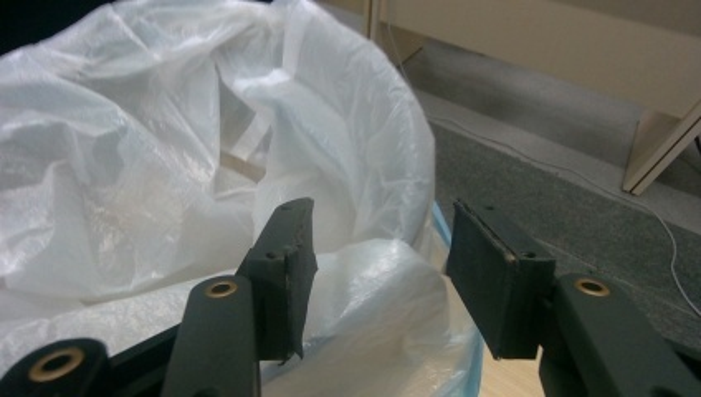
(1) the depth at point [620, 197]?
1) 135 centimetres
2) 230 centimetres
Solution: 1) 135 centimetres
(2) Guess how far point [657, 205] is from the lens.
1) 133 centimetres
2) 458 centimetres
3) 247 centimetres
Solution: 1) 133 centimetres
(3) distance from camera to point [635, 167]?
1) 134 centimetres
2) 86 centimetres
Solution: 1) 134 centimetres
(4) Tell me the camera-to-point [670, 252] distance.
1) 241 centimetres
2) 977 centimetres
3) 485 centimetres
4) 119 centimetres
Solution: 4) 119 centimetres
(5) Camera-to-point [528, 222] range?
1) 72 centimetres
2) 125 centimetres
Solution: 2) 125 centimetres
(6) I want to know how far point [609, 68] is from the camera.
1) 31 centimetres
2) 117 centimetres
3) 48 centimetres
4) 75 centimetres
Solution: 2) 117 centimetres
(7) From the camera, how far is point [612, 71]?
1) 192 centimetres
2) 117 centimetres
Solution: 2) 117 centimetres
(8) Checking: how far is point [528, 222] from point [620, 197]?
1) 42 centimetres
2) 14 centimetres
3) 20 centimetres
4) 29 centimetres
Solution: 1) 42 centimetres
